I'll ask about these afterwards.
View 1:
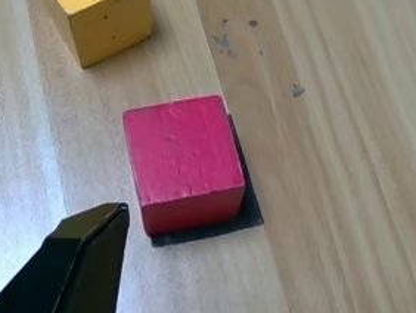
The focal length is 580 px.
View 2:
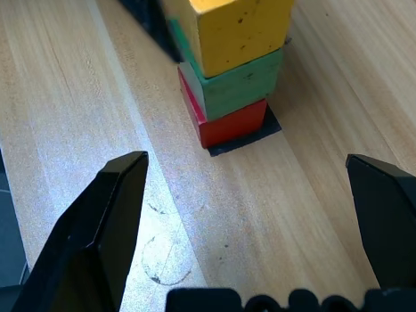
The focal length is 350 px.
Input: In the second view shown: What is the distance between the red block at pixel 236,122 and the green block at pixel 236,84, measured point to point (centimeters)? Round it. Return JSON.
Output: {"estimate_cm": 4}
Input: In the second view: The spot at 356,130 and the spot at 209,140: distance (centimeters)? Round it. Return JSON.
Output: {"estimate_cm": 9}
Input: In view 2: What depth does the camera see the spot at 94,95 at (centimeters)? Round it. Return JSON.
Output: {"estimate_cm": 24}
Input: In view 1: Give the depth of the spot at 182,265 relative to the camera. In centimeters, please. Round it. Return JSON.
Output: {"estimate_cm": 24}
